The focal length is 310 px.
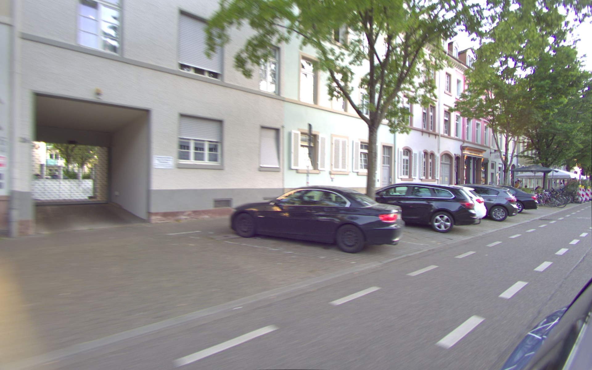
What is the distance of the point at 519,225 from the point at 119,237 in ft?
44.0

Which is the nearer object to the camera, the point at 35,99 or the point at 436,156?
the point at 35,99

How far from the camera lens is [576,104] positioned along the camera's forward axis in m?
25.5

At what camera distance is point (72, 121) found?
1225 cm

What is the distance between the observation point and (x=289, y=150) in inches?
516

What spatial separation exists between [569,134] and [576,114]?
174 centimetres

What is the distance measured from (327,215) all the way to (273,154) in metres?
6.36

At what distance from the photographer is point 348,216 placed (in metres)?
6.59

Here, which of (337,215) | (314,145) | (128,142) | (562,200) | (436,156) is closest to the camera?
(337,215)

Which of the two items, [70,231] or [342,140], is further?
[342,140]

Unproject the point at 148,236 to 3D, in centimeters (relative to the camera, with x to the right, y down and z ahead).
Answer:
(-354, 132, 756)

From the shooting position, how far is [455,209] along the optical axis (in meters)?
9.62

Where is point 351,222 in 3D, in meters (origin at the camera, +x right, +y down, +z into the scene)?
(1.30, 0.86, 6.70)

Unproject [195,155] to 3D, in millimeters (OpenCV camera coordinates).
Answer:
(-3374, -862, 10699)

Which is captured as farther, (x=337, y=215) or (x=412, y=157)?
(x=412, y=157)

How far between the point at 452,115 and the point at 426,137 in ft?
15.5

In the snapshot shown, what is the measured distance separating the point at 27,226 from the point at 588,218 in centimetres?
2099

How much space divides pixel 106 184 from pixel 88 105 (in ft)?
20.1

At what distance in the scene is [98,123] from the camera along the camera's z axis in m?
12.5

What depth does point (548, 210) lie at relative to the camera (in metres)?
17.6

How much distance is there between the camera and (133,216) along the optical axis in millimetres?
10622

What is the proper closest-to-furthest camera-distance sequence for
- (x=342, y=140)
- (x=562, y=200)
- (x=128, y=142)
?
1. (x=128, y=142)
2. (x=342, y=140)
3. (x=562, y=200)

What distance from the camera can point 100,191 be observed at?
16.6m
